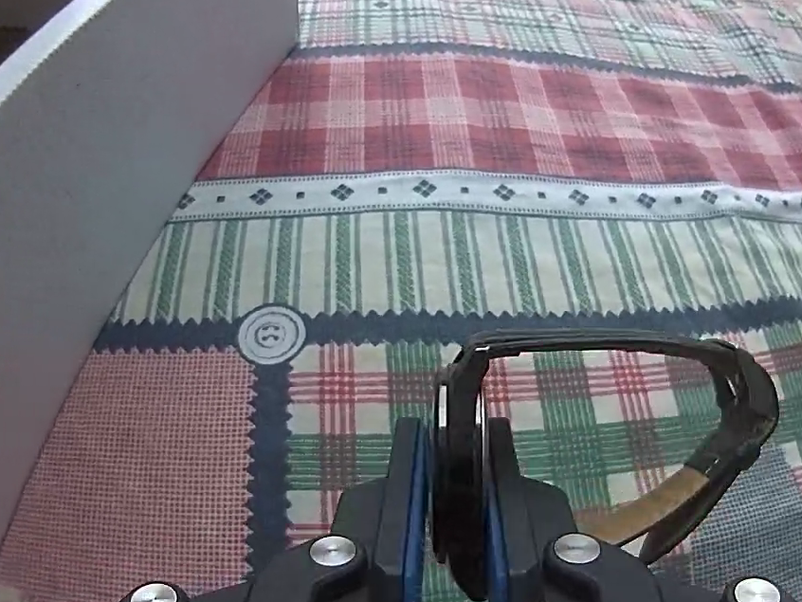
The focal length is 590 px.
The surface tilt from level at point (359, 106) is 0°.
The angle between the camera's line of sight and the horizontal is 58°.
